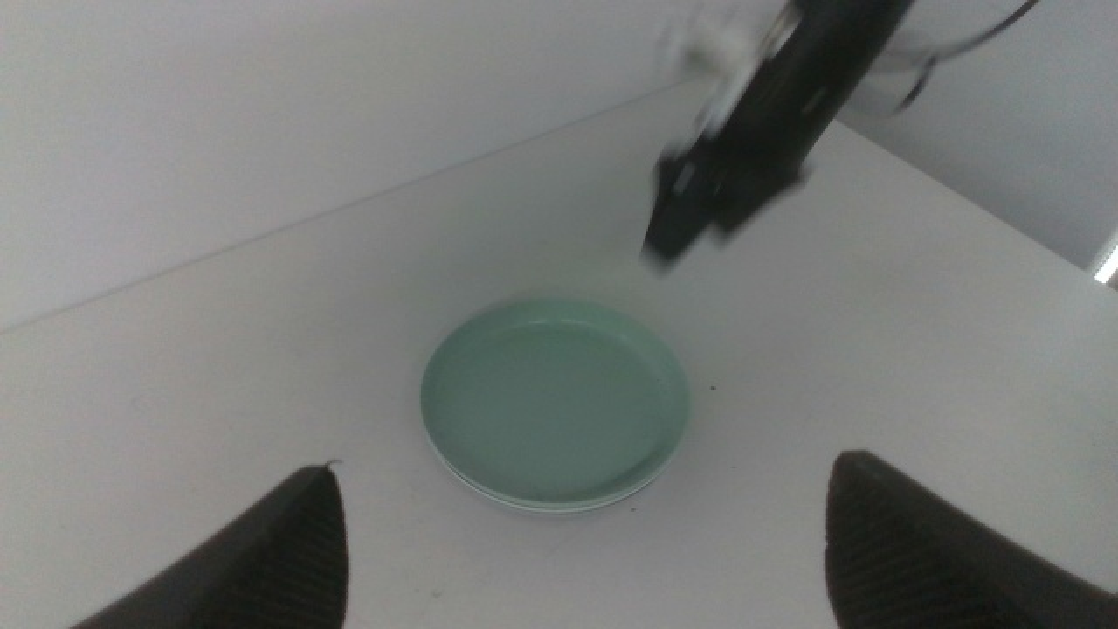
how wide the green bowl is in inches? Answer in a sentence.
Side to side, the width of the green bowl is about 7.3 inches.
